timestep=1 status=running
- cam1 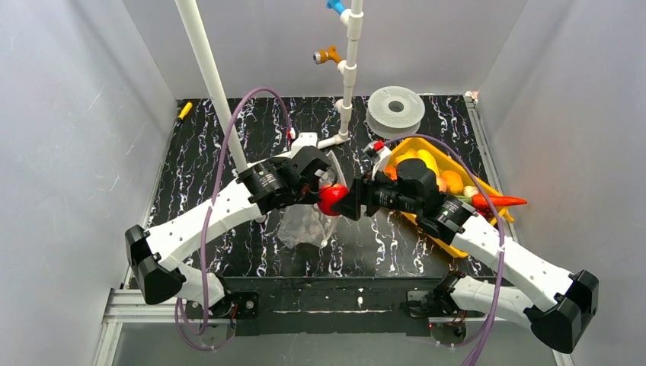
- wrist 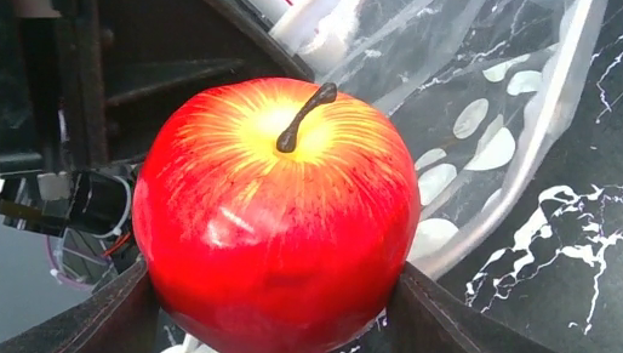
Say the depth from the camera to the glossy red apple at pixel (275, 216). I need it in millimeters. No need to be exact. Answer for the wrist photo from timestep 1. About 111 mm
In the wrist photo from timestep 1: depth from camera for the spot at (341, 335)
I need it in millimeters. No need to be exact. About 126 mm
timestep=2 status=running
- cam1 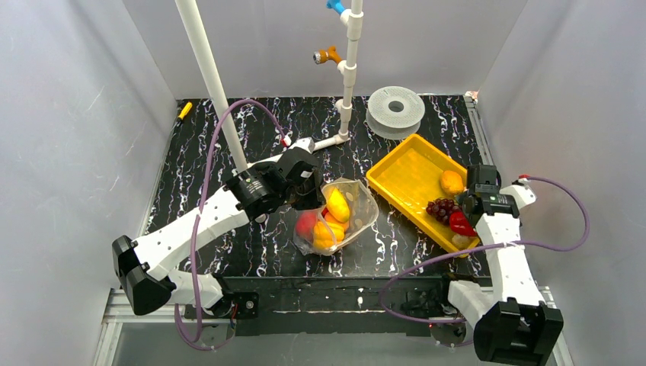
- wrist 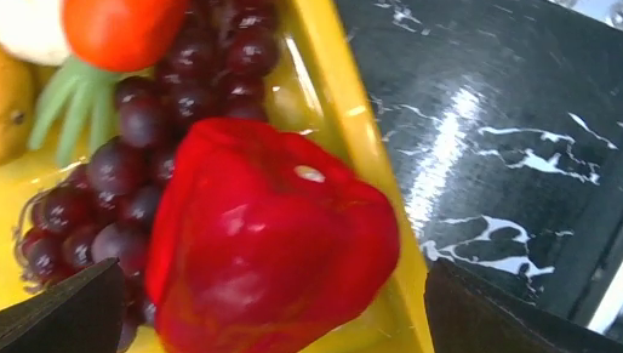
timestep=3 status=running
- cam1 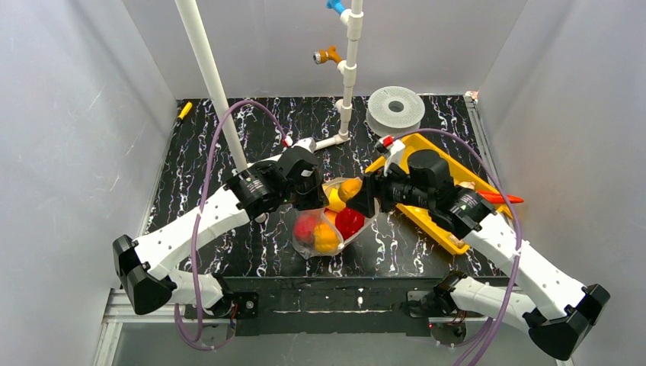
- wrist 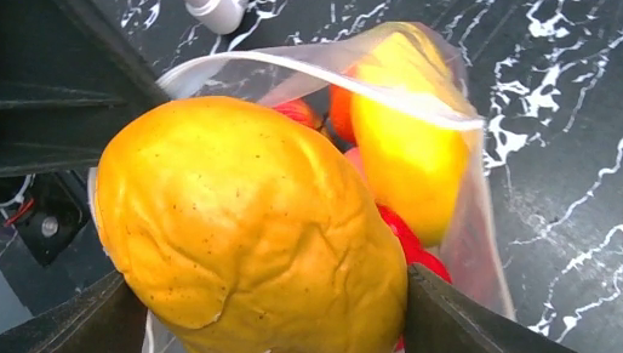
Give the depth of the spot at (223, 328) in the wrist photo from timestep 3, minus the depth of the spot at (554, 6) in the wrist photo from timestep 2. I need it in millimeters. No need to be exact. -124 mm
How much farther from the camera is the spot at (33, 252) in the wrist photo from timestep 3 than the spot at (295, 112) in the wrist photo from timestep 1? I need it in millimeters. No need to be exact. 364 mm
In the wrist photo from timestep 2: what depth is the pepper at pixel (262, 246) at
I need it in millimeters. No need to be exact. About 141 mm
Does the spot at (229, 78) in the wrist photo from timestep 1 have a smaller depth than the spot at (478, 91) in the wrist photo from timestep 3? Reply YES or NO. YES
